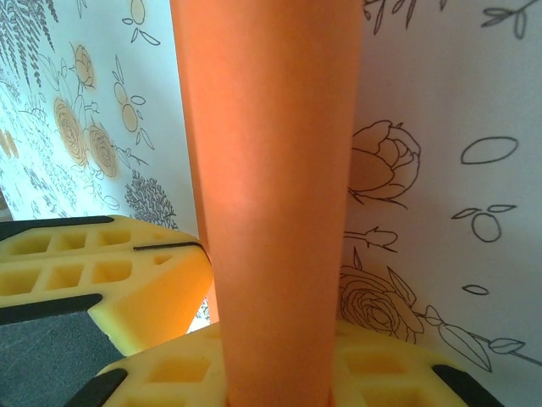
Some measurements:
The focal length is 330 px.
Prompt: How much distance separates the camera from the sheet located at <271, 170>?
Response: ~3.9 cm.

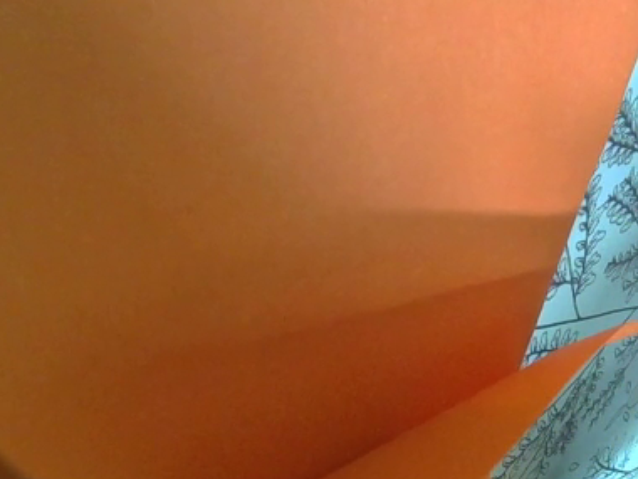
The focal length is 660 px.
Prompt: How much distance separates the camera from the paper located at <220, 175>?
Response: ~6.0 cm.

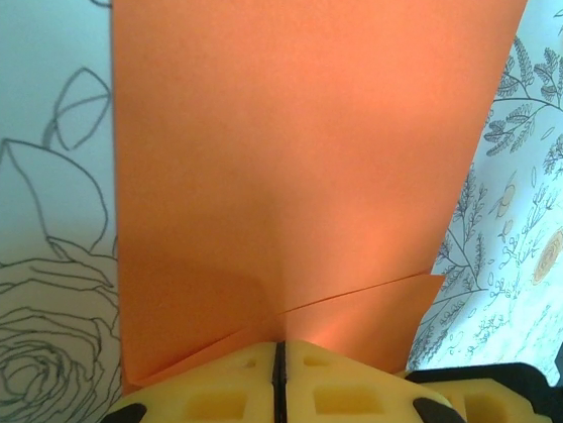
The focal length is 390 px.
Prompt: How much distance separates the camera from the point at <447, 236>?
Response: ~13.2 cm.

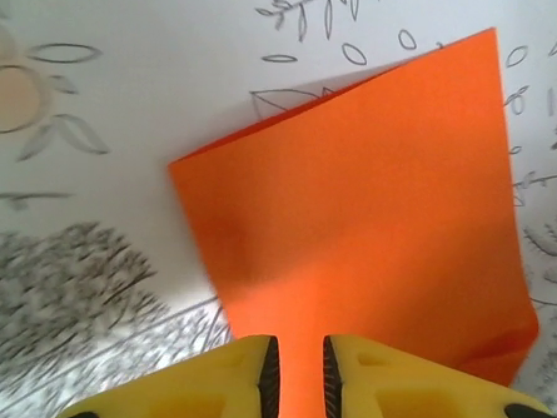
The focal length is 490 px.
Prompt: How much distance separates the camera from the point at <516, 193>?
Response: ~14.8 cm.

